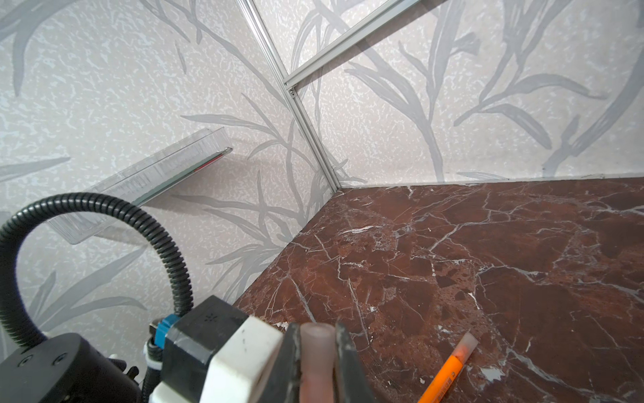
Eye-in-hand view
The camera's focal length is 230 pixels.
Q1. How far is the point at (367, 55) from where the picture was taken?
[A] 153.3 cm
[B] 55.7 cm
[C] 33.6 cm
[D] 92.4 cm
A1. B

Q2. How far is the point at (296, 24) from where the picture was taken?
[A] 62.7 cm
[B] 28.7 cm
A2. A

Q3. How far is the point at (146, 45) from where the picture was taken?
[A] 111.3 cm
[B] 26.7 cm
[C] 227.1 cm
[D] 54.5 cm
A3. D

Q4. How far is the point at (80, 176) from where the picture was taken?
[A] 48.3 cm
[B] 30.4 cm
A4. A

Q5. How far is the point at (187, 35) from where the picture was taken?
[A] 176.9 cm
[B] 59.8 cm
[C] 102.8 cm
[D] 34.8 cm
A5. B

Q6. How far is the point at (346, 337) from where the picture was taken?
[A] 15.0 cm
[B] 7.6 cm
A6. B

